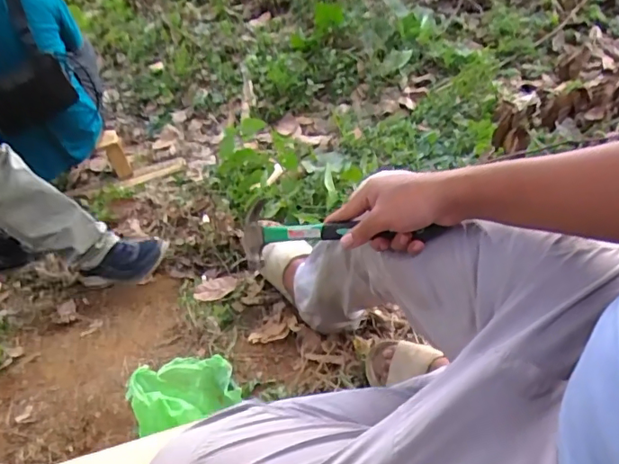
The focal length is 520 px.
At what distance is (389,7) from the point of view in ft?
7.52

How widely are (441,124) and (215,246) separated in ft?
3.02

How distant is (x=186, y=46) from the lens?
8.308ft

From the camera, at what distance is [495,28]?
2426 mm

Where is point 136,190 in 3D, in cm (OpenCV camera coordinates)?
(-60.2, -14.6, 184.2)

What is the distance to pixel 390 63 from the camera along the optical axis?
6.932 ft

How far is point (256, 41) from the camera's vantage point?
8.325ft

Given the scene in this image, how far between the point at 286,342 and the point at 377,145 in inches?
37.19

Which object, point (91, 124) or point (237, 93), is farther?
point (237, 93)

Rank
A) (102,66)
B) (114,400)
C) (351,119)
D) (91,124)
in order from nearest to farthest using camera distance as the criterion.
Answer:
(114,400), (91,124), (351,119), (102,66)

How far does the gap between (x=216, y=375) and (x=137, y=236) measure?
869 millimetres

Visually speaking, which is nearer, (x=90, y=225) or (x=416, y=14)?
(x=90, y=225)

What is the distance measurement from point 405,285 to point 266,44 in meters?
2.10

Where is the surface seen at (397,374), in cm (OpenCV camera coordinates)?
(14.2, 23.0, 83.6)

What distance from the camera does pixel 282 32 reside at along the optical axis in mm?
2498

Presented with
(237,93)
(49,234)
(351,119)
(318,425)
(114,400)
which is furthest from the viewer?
(237,93)

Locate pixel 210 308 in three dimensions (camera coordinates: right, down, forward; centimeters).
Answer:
(-21.3, 16.7, 114.1)

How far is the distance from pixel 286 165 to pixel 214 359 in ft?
3.06

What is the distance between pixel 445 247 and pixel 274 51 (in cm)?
196.9

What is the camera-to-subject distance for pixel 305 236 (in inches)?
25.77

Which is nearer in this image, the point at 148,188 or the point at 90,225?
the point at 90,225

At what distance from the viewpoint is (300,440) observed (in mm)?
469

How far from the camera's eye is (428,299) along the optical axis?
1.960 feet
